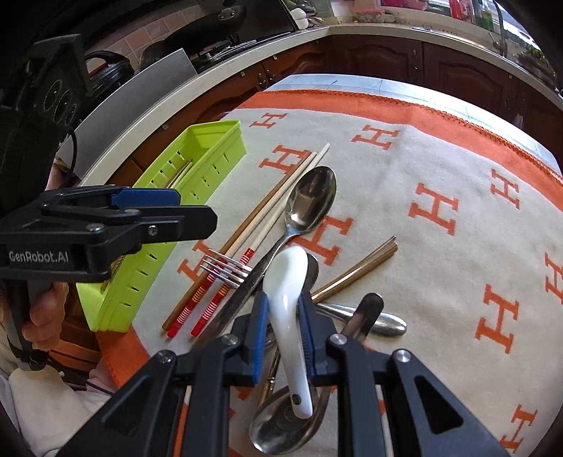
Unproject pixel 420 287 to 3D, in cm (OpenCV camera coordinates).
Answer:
(10.0, 3.2, 13.0)

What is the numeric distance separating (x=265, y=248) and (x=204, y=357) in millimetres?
124

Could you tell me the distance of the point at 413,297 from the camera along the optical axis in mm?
128

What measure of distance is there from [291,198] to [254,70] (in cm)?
48.2

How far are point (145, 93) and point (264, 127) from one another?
29.3cm

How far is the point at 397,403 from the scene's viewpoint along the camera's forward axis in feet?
0.16

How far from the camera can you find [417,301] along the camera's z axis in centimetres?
12.5

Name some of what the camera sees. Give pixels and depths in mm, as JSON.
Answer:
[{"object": "white ceramic spoon", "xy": [287, 277], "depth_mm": 130}]

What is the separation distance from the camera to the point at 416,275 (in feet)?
0.44

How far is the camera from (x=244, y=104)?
37.5cm

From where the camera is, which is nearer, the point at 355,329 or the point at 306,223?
the point at 355,329

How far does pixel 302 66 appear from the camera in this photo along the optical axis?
535 millimetres

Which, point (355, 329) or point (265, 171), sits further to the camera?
point (265, 171)

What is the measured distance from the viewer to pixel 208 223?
11.4 cm

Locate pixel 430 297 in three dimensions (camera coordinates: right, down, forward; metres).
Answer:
(0.106, 0.039, 0.123)

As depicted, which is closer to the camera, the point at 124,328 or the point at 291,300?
the point at 291,300

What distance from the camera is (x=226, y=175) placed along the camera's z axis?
10.03 inches

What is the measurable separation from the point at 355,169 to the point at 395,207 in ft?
0.20
